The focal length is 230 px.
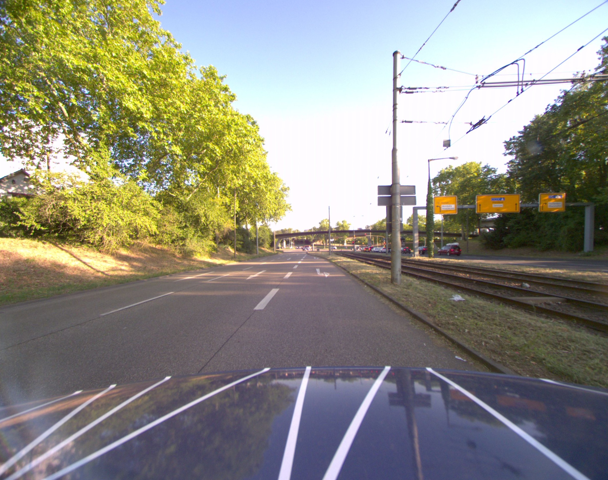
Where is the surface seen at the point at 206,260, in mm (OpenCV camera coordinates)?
(-11336, 2321, 26256)

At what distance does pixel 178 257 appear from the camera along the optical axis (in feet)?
74.7

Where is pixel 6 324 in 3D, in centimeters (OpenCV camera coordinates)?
(-749, 210, 577)

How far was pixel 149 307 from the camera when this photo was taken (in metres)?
7.11

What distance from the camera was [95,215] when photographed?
14.1 metres

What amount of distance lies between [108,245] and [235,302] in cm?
1271

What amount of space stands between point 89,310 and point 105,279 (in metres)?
6.85

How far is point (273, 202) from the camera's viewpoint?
49294mm

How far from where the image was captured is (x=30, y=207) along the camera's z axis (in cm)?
1564

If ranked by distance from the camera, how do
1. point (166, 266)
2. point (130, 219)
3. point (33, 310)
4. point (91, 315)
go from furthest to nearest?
point (166, 266) → point (130, 219) → point (33, 310) → point (91, 315)

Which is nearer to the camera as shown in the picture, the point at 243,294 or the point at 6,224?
the point at 243,294

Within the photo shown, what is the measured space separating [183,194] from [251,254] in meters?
19.3

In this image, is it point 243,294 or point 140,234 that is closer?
point 243,294

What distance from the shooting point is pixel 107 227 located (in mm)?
15052

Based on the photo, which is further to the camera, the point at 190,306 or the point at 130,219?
the point at 130,219

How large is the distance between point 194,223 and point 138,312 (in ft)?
67.1

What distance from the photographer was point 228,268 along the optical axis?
20968mm

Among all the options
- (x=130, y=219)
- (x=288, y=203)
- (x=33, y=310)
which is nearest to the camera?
(x=33, y=310)

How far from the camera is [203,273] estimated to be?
55.5 ft

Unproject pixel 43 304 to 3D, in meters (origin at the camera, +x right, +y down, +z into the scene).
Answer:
(-8.89, 2.19, 7.82)

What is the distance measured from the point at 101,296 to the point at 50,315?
2699 millimetres

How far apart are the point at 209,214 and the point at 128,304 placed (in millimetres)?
18579

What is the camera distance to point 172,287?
1074 cm
